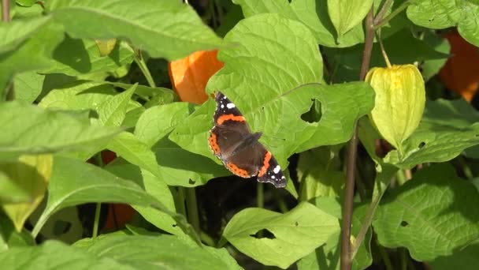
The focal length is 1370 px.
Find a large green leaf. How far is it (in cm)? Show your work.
Position in the image: (278, 90)
Edges: (207, 85), (373, 98)
Size in the image = sqrt((373 - 207)^2 + (98 - 85)^2) = 167 px
Actual size ≈ 8.5 cm
Distance from the camera = focal length * actual size / size in the image = 1370 * 8.5 / 167 = 69.7 cm
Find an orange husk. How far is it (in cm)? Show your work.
Position in the image: (194, 75)
Edges: (179, 95), (212, 50)
Size in the image = sqrt((212 - 179)^2 + (95 - 50)^2) = 56 px
Actual size ≈ 3.0 cm
Distance from the camera = focal length * actual size / size in the image = 1370 * 3.0 / 56 = 73.4 cm
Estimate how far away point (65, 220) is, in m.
0.87
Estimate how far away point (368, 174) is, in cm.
102.9
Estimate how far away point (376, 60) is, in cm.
84.4
